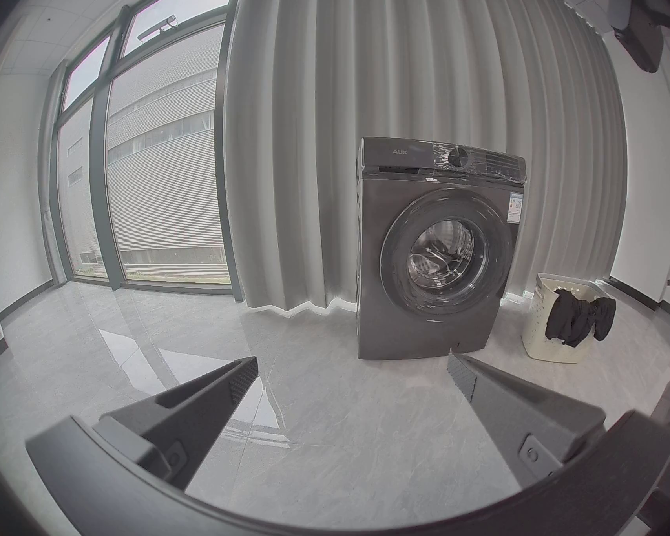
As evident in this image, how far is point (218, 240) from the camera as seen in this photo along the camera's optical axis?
4.340ft

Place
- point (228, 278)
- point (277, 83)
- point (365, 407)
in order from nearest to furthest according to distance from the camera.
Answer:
point (365, 407), point (277, 83), point (228, 278)

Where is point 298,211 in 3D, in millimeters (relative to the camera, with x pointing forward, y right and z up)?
(1041, -191, 294)

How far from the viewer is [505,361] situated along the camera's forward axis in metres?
0.70

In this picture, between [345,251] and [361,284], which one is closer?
[361,284]

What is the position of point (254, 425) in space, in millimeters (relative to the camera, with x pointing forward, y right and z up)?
(567, -274, -528)

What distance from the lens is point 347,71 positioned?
73.2 cm

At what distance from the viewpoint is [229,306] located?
127.4 cm

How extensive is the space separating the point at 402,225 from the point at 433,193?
0.13 metres

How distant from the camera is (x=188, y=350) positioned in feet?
2.88

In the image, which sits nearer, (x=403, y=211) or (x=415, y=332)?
(x=403, y=211)

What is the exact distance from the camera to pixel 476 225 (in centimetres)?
56.7

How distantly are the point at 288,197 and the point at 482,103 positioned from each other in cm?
119.1

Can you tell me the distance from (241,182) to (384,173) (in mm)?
771

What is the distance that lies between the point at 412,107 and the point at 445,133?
0.23 meters

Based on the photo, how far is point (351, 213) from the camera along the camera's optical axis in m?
1.01

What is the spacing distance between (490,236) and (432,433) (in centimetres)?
67.4

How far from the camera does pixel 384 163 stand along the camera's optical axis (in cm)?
53.2

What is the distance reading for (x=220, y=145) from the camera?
94.0cm

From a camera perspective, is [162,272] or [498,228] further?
[162,272]

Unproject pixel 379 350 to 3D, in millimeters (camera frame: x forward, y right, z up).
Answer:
(798, 180, -338)

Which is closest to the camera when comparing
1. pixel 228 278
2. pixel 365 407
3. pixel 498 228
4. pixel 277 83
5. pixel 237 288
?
pixel 498 228

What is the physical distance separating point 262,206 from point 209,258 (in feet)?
2.38
